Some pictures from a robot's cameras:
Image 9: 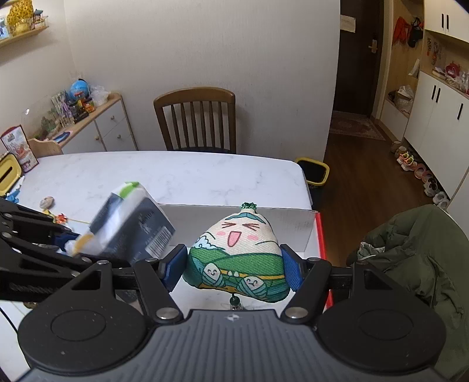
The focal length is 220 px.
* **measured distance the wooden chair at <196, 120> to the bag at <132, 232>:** 111.7 cm
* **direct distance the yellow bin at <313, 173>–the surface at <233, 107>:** 63.7 cm
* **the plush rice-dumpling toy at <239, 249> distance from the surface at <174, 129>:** 118.1 cm
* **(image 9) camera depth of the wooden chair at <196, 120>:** 118.1 cm
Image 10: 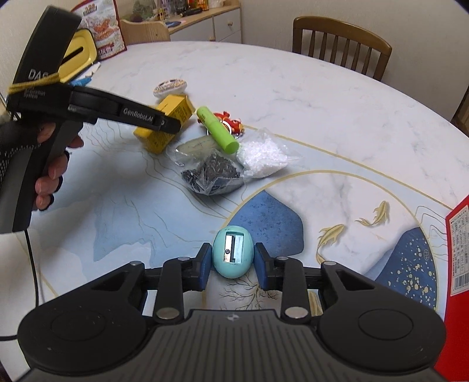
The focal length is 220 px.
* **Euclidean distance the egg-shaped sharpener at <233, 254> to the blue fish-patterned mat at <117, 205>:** 14.4 cm
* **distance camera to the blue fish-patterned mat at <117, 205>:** 21.4 cm
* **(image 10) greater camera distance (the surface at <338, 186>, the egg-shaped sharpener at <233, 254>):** the surface at <338, 186>
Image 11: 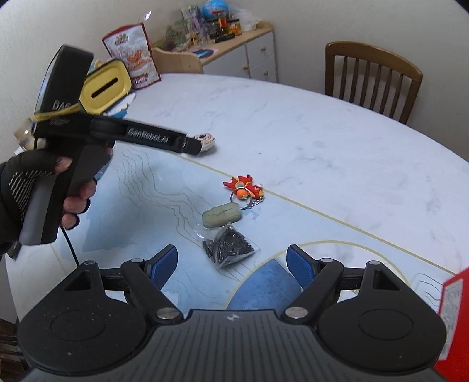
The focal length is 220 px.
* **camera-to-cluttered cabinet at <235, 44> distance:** 70.3 cm
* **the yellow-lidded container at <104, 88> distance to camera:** 51.8 cm
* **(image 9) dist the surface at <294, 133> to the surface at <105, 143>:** 111.5 cm
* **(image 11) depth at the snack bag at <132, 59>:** 53.8 cm
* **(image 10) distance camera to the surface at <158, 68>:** 40.2 cm
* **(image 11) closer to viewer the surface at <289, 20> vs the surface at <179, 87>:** the surface at <179, 87>
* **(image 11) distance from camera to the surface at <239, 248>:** 23.3 cm
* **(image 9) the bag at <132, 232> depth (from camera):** 16.8 cm
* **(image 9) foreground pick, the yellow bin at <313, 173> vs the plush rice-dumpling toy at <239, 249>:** the plush rice-dumpling toy
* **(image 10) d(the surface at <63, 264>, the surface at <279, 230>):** 23.0 cm
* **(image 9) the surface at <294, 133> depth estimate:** 124.2 cm
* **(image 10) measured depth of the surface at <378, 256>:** 17.0 cm
